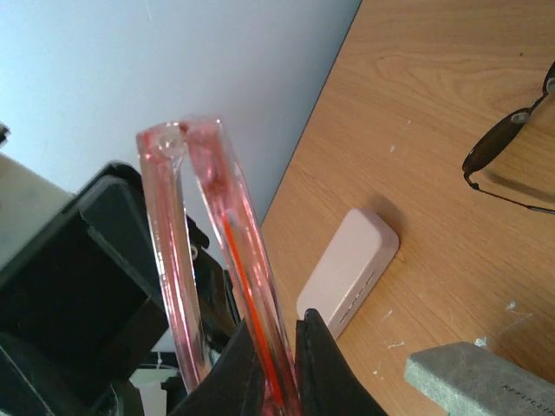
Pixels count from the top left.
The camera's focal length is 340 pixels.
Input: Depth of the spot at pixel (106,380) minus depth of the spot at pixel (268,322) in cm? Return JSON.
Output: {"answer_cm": 5.7}
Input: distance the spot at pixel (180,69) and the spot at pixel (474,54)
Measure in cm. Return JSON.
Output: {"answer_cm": 43.2}
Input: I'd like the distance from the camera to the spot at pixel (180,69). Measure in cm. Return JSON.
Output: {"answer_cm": 56.2}
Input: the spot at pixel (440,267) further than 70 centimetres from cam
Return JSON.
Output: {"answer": false}
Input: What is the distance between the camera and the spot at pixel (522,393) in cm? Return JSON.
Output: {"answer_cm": 19.0}
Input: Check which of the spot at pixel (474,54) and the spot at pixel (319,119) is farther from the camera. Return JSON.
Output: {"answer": "spot at pixel (319,119)"}
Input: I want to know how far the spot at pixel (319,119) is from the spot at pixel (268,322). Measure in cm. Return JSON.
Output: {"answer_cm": 51.3}
